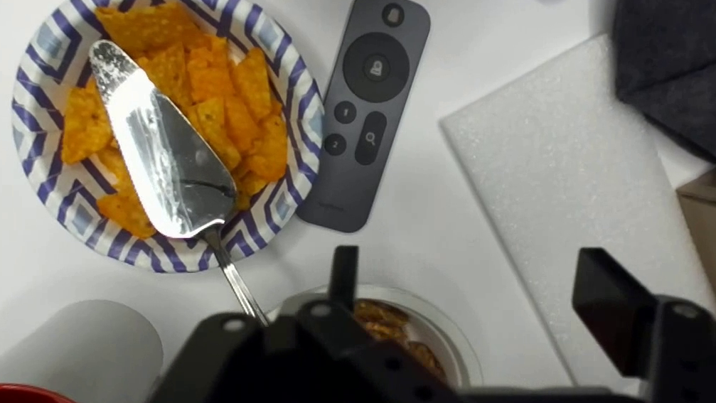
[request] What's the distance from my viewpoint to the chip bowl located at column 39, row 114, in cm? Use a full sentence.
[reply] From where the picture was taken, the chip bowl located at column 39, row 114 is about 26 cm away.
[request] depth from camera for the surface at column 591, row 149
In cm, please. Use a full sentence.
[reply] The camera sees the surface at column 591, row 149 at a depth of 33 cm.
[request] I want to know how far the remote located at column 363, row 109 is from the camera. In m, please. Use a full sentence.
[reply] Looking through the camera, the remote located at column 363, row 109 is about 0.31 m away.
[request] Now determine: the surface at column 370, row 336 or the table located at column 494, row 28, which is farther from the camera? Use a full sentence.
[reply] For the surface at column 370, row 336 versus the table located at column 494, row 28, the deeper object is the table located at column 494, row 28.
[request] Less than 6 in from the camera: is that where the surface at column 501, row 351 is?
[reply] No.
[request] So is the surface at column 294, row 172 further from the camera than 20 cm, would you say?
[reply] Yes.
